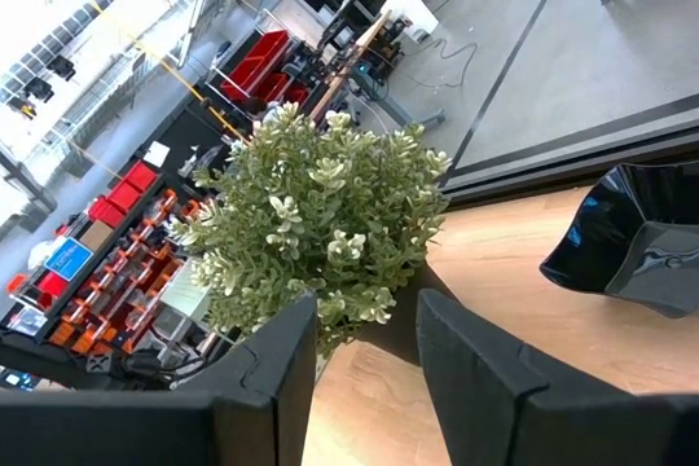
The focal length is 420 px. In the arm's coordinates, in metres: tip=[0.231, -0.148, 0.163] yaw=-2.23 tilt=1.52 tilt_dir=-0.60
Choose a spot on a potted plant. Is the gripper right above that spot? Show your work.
Potted plant: pixel (319, 225)
Going straight down, the gripper lands: below the image
Offset right in the image ≈ -0.036 m
Offset up in the image ≈ 0.136 m
Image right, in the arm's axes = (cos(yaw), sin(yaw)) = (cos(-2.23), sin(-2.23)) = (-0.612, -0.790)
Image up, in the arm's axes = (-sin(yaw), cos(yaw)) = (0.790, -0.612)
Move = offset right × image right + offset up × image up = -0.036 × (-0.612, -0.790) + 0.136 × (0.790, -0.612) = (0.129, -0.055) m
Goal = tip + move = (0.231, -0.148) + (0.129, -0.055) = (0.360, -0.203) m
Length of the move = √(0.129² + (-0.055)²) = 0.140 m
Lined up (within 0.02 m)? 0.140 ≥ 0.02, so no
